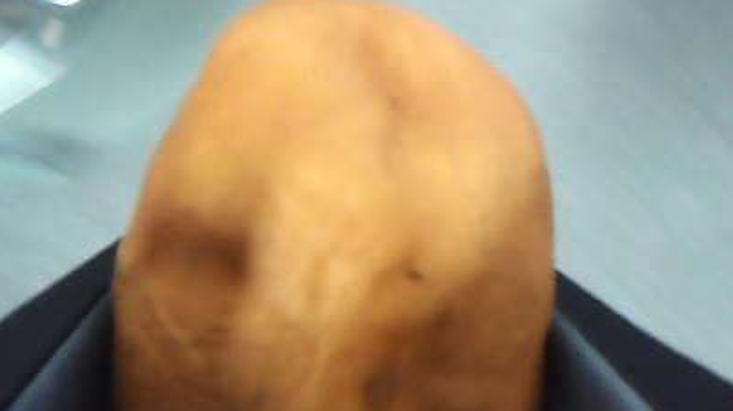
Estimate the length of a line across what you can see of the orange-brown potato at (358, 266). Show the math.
Physical span: about 5.1 cm
Opposite edges: (119, 260), (554, 271)
Span in pixels = sqrt((554 - 119)^2 + (271 - 260)^2) = 435 px
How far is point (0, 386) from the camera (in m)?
0.083
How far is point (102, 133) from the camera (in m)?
0.297
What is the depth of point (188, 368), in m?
0.082
